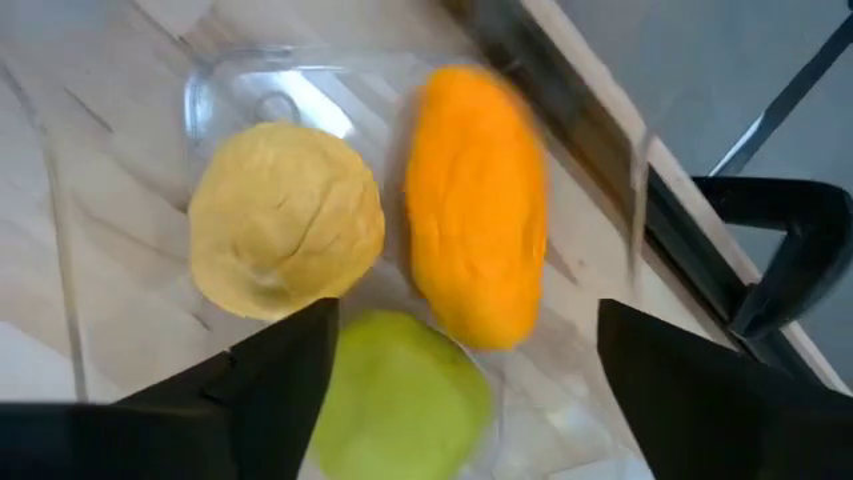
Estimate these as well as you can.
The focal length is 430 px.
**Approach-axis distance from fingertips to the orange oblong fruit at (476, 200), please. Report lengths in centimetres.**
6.0 centimetres.

